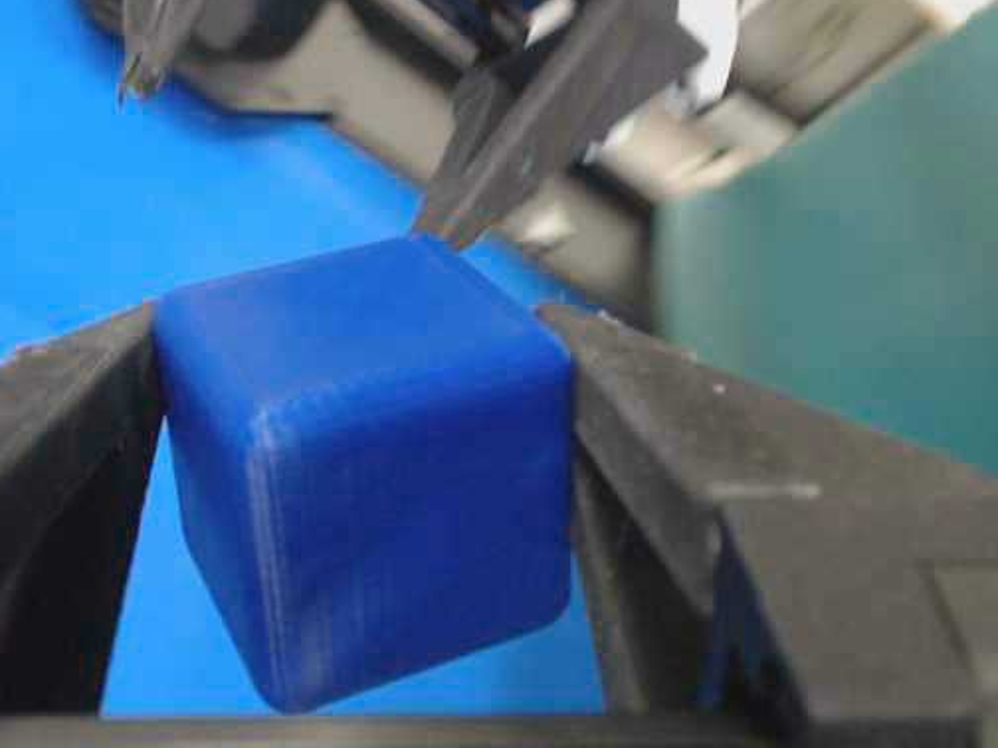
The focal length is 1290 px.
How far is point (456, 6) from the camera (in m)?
0.303
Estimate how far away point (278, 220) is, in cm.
66.6
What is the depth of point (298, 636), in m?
0.130
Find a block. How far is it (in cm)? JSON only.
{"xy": [371, 406], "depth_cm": 12.4}
